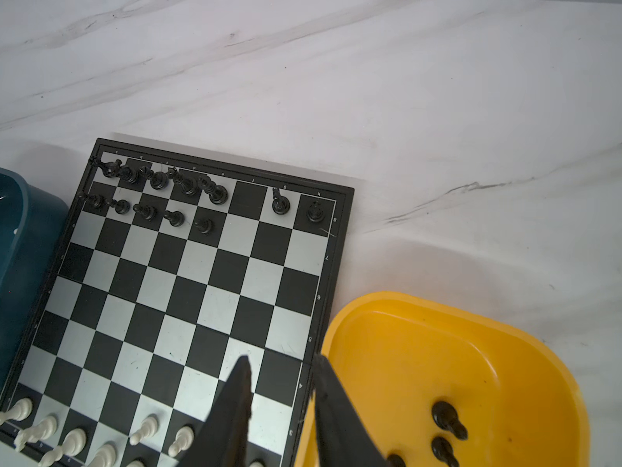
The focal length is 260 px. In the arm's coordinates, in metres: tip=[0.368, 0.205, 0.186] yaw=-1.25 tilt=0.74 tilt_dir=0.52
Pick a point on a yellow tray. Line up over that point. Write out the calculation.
Yellow tray: at (411, 352)
Going straight down, the gripper lands at: (304, 323)
Error right in the picture ≈ 0.094 m
Error up in the picture ≈ -0.024 m
Picture right, in the arm's axes = (cos(yaw), sin(yaw)) = (cos(-1.25), sin(-1.25)) = (0.315, -0.949)
Picture up, in the arm's axes = (-sin(yaw), cos(yaw)) = (0.949, 0.315)
Move = error right · picture right + error up · picture up = 0.094 · (0.315, -0.949) + (-0.024) · (0.949, 0.315) = (0.007, -0.097) m
New position = tip + move = (0.368, 0.205) + (0.007, -0.097) = (0.375, 0.108) m
Distance to move = √(0.007² + (-0.097)²) = 0.097 m
Lined up before the move (within 0.02 m)? 0.097 ≥ 0.02, so no
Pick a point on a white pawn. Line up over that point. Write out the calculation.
White pawn: at (20, 411)
Going straight down, the gripper lands at: (304, 323)
Error right in the picture ≈ -0.286 m
Error up in the picture ≈ -0.083 m
Picture right, in the arm's axes = (cos(yaw), sin(yaw)) = (cos(-1.25), sin(-1.25)) = (0.315, -0.949)
Picture up, in the arm's axes = (-sin(yaw), cos(yaw)) = (0.949, 0.315)
Move = error right · picture right + error up · picture up = -0.286 · (0.315, -0.949) + (-0.083) · (0.949, 0.315) = (-0.169, 0.245) m
New position = tip + move = (0.368, 0.205) + (-0.169, 0.245) = (0.199, 0.450) m
Distance to move = √((-0.169)² + 0.245²) = 0.298 m
Lined up before the move (within 0.02 m)? 0.298 ≥ 0.02, so no
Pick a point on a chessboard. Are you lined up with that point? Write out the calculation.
Chessboard: at (168, 294)
Going straight down, the gripper lands at: (304, 323)
Error right in the picture ≈ -0.139 m
Error up in the picture ≈ 0.024 m
Picture right, in the arm's axes = (cos(yaw), sin(yaw)) = (cos(-1.25), sin(-1.25)) = (0.315, -0.949)
Picture up, in the arm's axes = (-sin(yaw), cos(yaw)) = (0.949, 0.315)
Move = error right · picture right + error up · picture up = -0.139 · (0.315, -0.949) + 0.024 · (0.949, 0.315) = (-0.021, 0.139) m
New position = tip + move = (0.368, 0.205) + (-0.021, 0.139) = (0.347, 0.344) m
Distance to move = √((-0.021)² + 0.139²) = 0.141 m
Lined up (within 0.02 m)? 0.141 ≥ 0.02, so no
